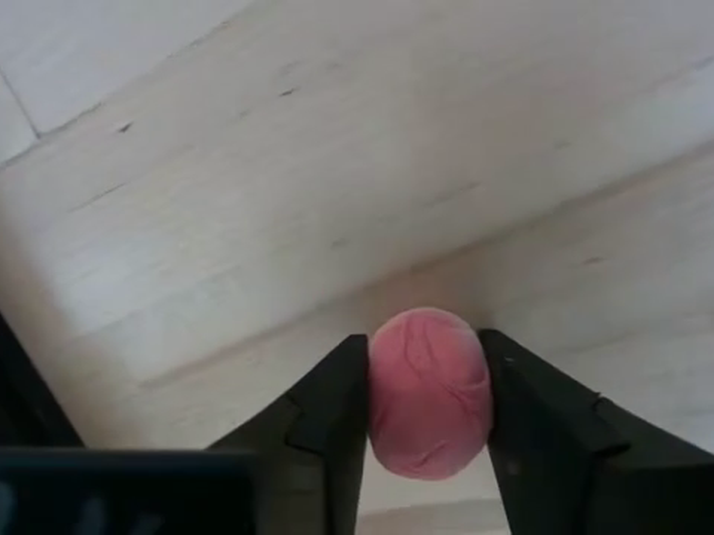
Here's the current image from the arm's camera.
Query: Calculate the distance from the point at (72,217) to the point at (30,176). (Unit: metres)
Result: 0.014m
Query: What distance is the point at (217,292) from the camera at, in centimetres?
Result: 11.5cm
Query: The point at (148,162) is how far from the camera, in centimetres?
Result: 10.9cm
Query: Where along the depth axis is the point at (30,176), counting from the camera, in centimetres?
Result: 11.7cm
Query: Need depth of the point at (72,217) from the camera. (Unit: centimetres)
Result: 11.8cm
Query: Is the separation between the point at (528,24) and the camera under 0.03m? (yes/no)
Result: no
